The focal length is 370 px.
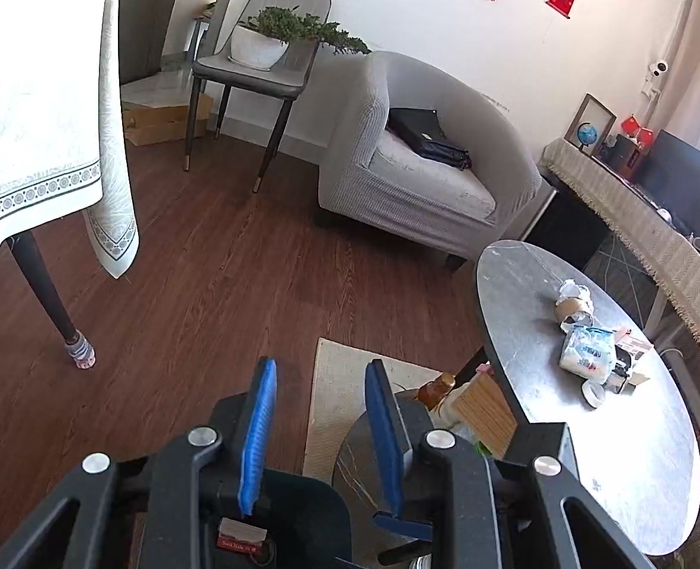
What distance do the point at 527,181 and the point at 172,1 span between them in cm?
252.4

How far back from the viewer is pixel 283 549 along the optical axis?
486 millimetres

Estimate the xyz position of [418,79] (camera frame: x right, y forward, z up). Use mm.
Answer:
(303, 1349, 857)

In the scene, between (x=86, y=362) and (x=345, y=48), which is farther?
(x=345, y=48)

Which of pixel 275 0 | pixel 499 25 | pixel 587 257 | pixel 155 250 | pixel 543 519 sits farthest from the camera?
pixel 587 257

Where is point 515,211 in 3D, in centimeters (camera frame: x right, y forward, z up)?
(59.4, 118.9, 25.5)

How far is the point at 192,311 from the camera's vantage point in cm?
82.3

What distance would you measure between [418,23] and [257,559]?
6.115 ft

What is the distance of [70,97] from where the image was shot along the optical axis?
0.785ft

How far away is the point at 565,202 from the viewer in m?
1.500

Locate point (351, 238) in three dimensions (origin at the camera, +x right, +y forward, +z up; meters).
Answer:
(0.005, 1.342, 0.171)

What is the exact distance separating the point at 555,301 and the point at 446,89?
131.7 centimetres

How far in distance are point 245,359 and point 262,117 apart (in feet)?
4.160

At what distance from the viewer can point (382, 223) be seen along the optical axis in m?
1.234

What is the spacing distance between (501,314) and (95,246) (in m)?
0.518

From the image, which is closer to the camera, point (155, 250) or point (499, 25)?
point (155, 250)

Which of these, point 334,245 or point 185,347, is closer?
point 185,347

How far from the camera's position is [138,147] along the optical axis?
126.9 cm

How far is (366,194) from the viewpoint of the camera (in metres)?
1.153

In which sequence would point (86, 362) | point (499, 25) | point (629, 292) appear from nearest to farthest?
point (86, 362), point (499, 25), point (629, 292)

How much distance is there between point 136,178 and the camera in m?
1.113

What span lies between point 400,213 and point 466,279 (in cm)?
46.9

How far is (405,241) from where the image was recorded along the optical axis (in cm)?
148.6
